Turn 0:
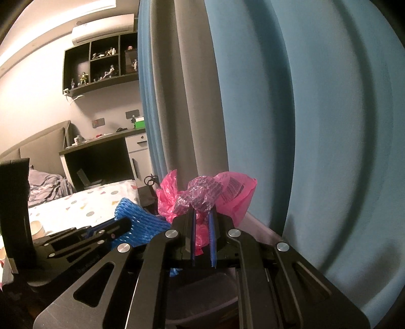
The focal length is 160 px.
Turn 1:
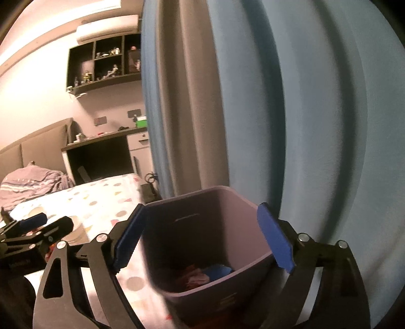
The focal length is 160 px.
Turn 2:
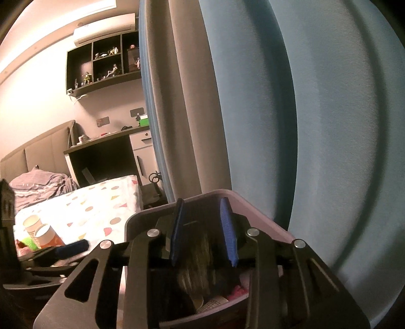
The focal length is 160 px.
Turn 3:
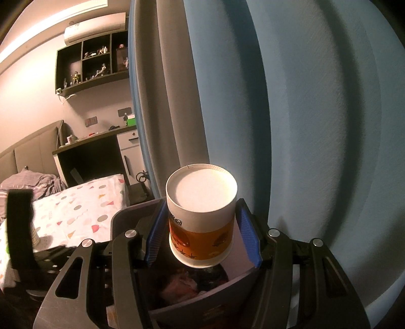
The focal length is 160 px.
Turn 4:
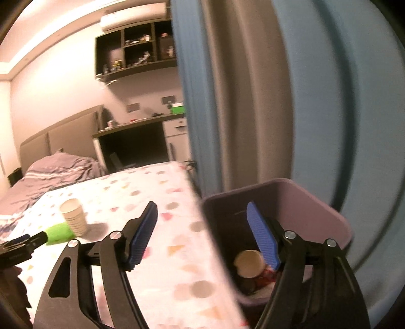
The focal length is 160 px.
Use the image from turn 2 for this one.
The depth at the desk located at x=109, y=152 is 146 cm.
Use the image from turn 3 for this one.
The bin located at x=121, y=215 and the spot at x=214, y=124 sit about 25 cm from each other.
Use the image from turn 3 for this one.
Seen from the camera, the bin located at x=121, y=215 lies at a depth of 28 cm.
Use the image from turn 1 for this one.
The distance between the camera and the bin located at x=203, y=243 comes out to 42 cm.
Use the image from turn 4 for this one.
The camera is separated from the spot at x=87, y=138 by 144 cm.
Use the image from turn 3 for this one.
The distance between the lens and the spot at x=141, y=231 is 8 cm.
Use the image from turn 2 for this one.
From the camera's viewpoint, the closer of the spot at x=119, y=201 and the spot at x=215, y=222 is the spot at x=215, y=222.
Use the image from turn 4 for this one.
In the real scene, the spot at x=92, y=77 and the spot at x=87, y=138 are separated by 83 cm, point to point.
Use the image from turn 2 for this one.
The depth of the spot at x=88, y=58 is 120 cm.
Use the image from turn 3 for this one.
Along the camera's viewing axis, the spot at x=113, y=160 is 146 cm out.
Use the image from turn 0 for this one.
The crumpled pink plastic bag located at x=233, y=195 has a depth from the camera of 15 cm.
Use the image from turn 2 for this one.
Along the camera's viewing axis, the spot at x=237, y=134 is 25 cm out.
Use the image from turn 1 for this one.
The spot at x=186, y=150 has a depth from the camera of 48 cm.
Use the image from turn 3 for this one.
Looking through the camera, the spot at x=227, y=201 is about 10 cm away.
